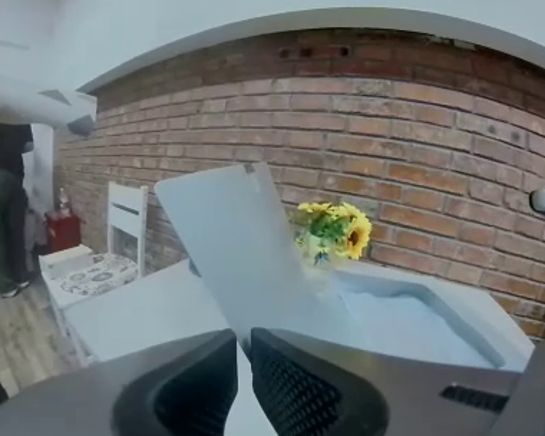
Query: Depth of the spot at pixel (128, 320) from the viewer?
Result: The depth is 256 mm.
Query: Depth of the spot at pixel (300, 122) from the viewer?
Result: The depth is 655 mm.
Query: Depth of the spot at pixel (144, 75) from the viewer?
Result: The depth is 869 mm.
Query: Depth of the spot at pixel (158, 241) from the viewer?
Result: The depth is 969 mm.
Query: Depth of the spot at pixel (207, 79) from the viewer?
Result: The depth is 748 mm.
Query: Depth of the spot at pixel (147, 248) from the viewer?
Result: The depth is 1012 mm.
